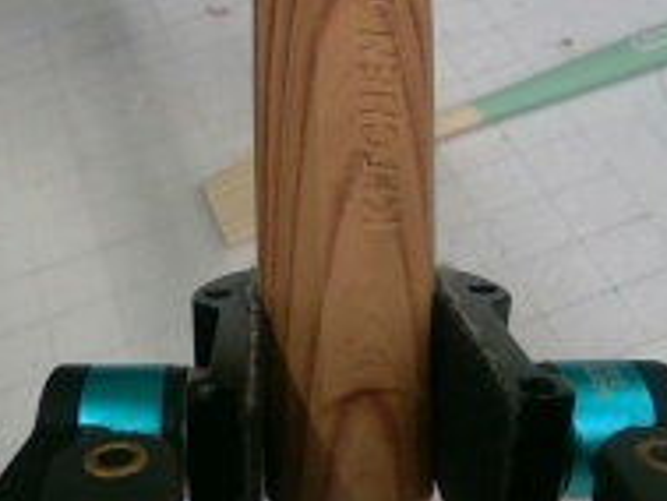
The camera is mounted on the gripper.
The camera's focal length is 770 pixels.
**Question:** What depth does the camera see the point at (637, 259) at (inches)? Reply in plain English.
**Answer:** The distance from the camera to the point at (637, 259) is 9.6 inches.

**Question:** Work out whether the point at (326, 386) or the point at (478, 1) is the more distant one. Reply in plain English.
**Answer:** Of the two, the point at (326, 386) and the point at (478, 1), the farther is the point at (478, 1).

**Question:** I want to know how far the point at (626, 305) is from the camera. Report lengths in inches. Reply in plain English.
**Answer:** Relative to the camera, the point at (626, 305) sits at a depth of 9.2 inches.

**Question:** Who is nearer to the camera, the point at (61, 347) or the point at (488, 107)? Reply in plain English.
**Answer:** Of the point at (61, 347) and the point at (488, 107), the shallower in depth is the point at (61, 347).

**Question:** what depth is the point at (594, 224) at
Report lengths in inches. Reply in plain English.
**Answer:** The picture puts the point at (594, 224) at a depth of 9.9 inches.

**Question:** How far is the point at (626, 305) away from the point at (478, 1) (inches)? Reply in plain English.
**Answer:** A string stretched from the point at (626, 305) to the point at (478, 1) would measure 5.6 inches.

